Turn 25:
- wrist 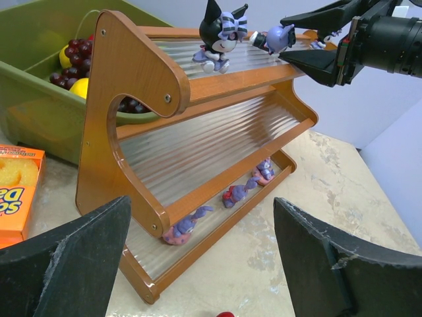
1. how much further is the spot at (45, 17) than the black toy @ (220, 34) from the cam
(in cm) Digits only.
24.7
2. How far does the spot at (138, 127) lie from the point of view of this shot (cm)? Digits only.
34.4
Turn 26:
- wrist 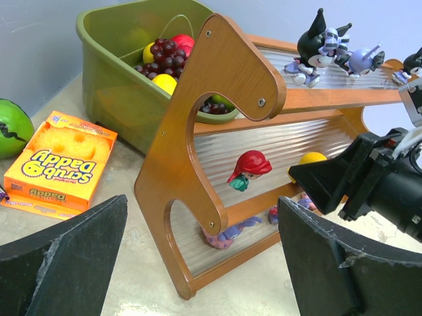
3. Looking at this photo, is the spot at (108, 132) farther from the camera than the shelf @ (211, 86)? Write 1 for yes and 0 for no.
1
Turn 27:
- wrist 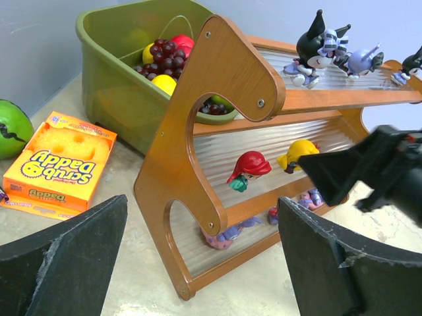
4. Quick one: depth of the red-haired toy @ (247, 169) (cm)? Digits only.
28.6
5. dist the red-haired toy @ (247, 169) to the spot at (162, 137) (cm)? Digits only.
11.2
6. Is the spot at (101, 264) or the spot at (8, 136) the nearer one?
spot at (101, 264)
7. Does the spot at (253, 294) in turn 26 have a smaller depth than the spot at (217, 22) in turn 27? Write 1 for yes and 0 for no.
0
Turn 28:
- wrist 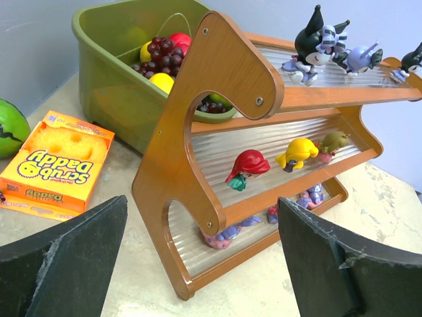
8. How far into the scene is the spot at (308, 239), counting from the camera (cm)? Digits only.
10.1
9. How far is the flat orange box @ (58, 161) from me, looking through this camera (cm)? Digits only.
35.3
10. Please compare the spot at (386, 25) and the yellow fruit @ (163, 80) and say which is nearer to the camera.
yellow fruit @ (163, 80)
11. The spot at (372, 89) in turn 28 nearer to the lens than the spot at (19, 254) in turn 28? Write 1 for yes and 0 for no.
0
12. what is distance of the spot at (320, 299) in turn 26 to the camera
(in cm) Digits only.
9.0
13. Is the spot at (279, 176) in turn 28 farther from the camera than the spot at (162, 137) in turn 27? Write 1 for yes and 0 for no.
1
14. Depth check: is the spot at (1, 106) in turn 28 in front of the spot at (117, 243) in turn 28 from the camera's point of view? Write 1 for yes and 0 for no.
0
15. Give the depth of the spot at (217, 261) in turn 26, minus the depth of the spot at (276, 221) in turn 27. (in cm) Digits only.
-9.4
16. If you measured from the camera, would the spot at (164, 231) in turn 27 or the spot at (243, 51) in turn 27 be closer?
spot at (243, 51) in turn 27
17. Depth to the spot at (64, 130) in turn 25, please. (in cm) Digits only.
36.6
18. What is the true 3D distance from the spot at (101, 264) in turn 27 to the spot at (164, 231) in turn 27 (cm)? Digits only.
25.1
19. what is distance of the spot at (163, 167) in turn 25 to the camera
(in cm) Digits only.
32.5
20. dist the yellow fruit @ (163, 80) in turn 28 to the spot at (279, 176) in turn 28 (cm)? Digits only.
24.7
